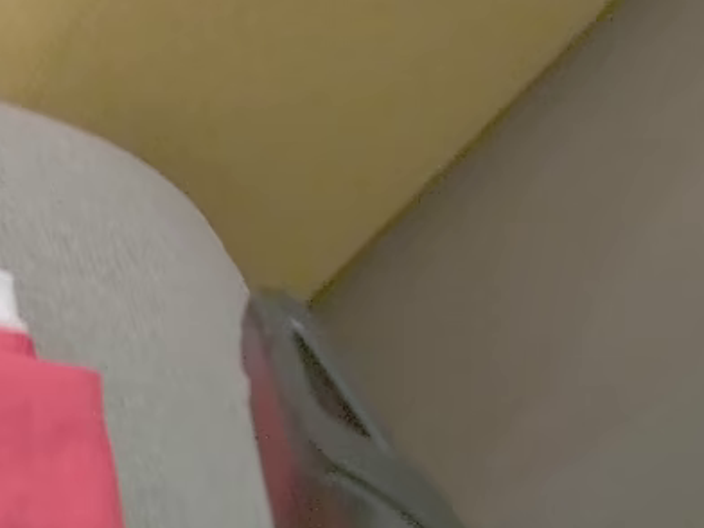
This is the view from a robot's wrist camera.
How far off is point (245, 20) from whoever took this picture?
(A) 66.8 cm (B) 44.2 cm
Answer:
(B) 44.2 cm
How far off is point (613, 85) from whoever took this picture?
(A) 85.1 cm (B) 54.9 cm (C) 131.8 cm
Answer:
(B) 54.9 cm
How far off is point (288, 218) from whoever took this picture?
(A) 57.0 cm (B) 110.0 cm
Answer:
(A) 57.0 cm
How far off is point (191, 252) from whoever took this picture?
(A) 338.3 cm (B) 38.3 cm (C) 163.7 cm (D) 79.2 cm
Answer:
(B) 38.3 cm
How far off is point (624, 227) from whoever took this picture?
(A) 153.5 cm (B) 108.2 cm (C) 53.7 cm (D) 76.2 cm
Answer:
(C) 53.7 cm
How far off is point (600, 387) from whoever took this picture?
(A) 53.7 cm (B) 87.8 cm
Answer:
(A) 53.7 cm
